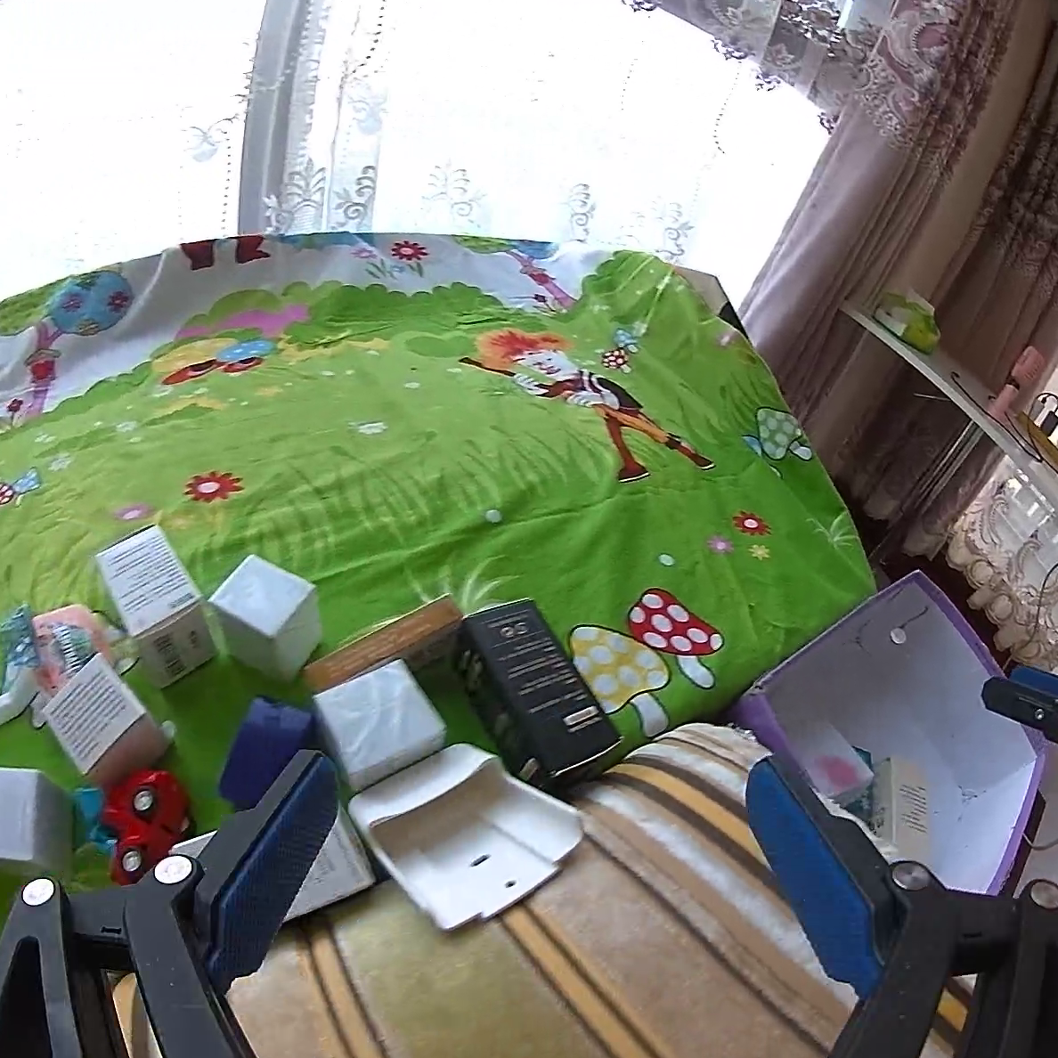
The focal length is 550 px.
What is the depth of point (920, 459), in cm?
136.5
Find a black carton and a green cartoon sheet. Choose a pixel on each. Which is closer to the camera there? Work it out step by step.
Black carton: pixel (536, 692), depth ~ 23.5 cm
Green cartoon sheet: pixel (371, 451), depth ~ 36.5 cm
Comparison: 23.5 < 36.5
Closer to the camera: black carton
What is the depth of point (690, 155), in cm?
67.1
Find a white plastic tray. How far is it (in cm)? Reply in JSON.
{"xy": [474, 834], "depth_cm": 20.1}
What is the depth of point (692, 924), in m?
0.152
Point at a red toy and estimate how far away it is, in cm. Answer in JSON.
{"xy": [144, 821], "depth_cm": 15.9}
